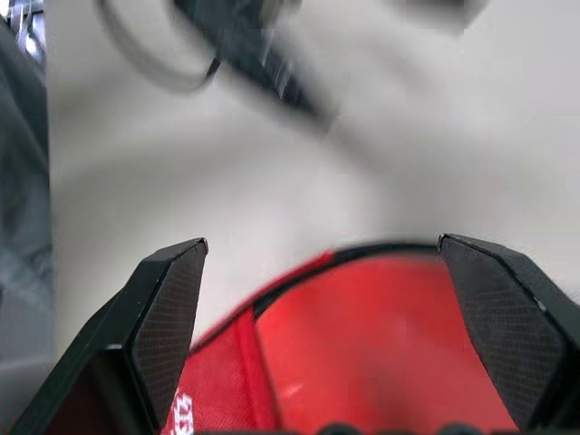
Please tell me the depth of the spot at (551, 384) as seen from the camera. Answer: 0.061m
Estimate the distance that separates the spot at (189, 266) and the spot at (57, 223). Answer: 0.201m
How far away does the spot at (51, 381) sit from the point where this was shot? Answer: 0.055m
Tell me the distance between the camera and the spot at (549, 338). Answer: 0.061m
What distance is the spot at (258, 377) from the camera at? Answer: 0.180m
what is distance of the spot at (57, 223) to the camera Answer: 0.241m
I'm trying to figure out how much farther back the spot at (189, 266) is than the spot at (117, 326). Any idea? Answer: 0.028m
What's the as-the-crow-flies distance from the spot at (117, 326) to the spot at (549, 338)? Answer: 0.075m
